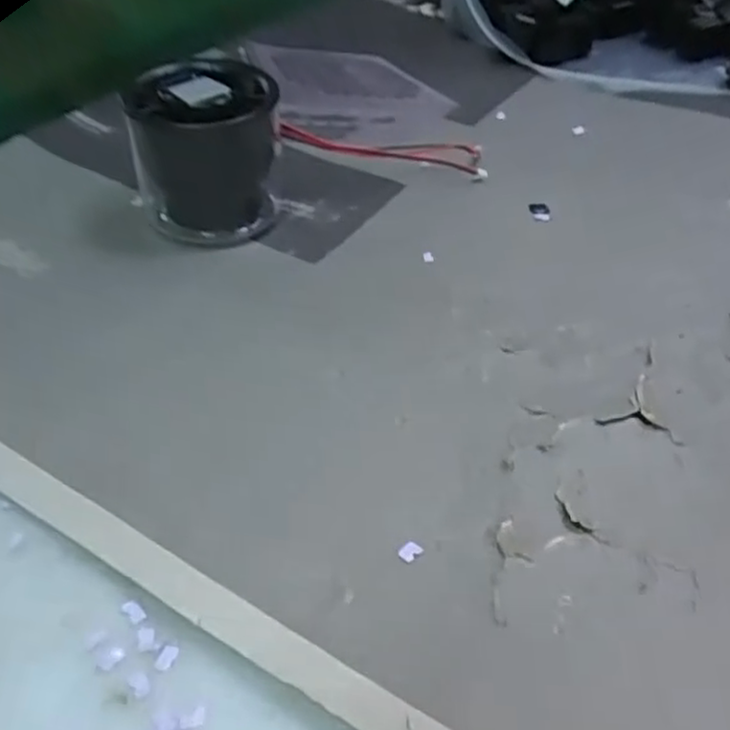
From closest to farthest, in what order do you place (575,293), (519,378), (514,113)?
(519,378), (575,293), (514,113)

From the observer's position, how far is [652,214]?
1.039 feet

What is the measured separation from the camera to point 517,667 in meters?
0.168

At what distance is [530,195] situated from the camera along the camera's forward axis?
320 millimetres

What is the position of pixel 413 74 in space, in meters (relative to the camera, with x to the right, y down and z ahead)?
(0.027, -0.164, 0.418)

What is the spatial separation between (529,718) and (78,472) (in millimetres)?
133

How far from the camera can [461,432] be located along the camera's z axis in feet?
0.728

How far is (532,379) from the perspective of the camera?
0.235 metres

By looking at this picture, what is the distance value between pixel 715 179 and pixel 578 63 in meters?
0.135

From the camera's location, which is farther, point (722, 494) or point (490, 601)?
point (722, 494)

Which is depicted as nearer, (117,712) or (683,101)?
(117,712)

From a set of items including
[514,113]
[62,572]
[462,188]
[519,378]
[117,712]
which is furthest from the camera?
[514,113]

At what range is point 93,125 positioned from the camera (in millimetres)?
361

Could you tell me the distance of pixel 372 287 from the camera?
0.274 metres

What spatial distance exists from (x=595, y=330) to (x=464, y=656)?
0.428ft

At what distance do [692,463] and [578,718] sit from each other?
8.6cm

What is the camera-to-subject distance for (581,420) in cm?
22.0

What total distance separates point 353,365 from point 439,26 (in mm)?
325

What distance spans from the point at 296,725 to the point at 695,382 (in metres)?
0.158

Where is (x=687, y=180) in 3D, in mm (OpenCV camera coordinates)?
(146, -83, 335)

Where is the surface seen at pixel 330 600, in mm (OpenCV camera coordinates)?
(-9, 57, 181)

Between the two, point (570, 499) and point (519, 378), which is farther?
point (519, 378)

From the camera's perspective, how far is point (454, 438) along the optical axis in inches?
8.68
